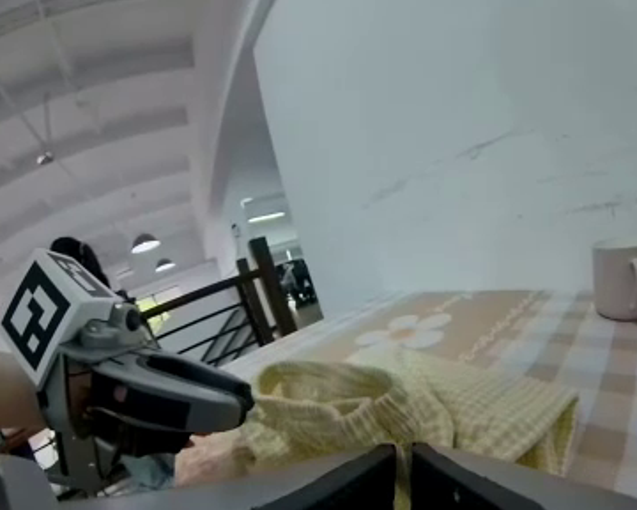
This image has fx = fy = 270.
depth of the spot at pixel (613, 326)
1. 26.5cm 2. 7.3cm 3. 11.2cm 4. 17.3cm
4
depth of the spot at pixel (306, 147)
1. 159.0cm 2. 104.9cm
2
depth of the spot at pixel (317, 340)
1. 55.0cm 2. 30.3cm
1
